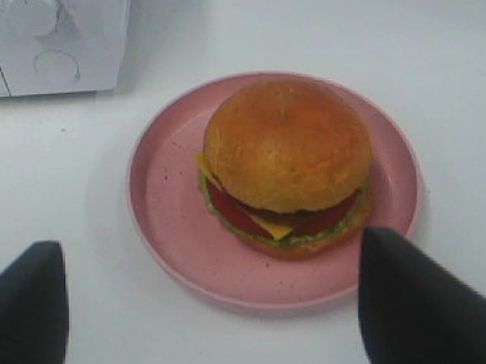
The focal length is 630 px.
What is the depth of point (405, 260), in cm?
10.3
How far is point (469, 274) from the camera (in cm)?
41.8
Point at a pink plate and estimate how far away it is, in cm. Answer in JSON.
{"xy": [186, 240], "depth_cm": 43.3}
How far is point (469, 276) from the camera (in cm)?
41.7
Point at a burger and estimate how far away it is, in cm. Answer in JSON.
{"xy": [284, 161], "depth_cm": 35.8}
